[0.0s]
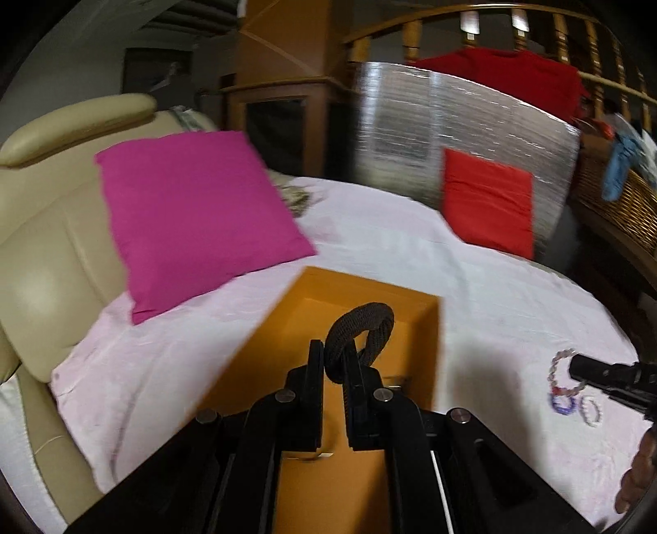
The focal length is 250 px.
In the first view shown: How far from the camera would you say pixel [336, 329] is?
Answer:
I'd estimate 11.3cm.
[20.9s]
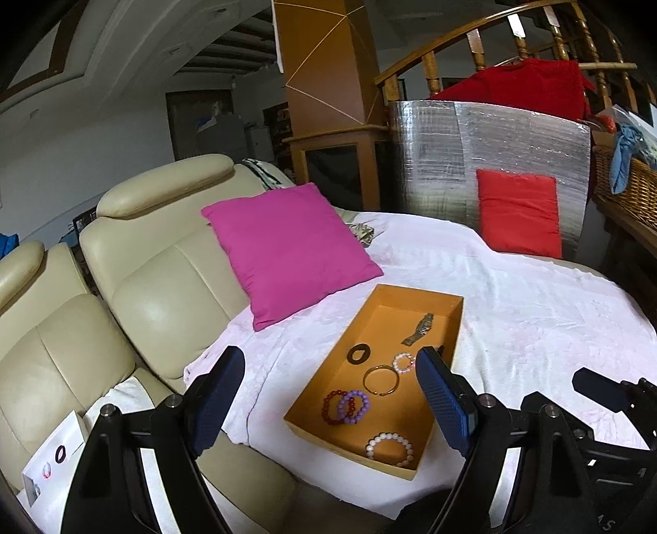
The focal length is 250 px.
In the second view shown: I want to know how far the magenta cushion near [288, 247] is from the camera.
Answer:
That's 61.1cm.
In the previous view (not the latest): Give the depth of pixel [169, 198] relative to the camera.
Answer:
I'd say 34.7cm.
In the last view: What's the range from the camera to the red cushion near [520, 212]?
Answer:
77.8cm, roughly.
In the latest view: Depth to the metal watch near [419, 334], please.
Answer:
I'd say 46.9cm.
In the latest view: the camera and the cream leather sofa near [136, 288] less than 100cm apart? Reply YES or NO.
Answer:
YES
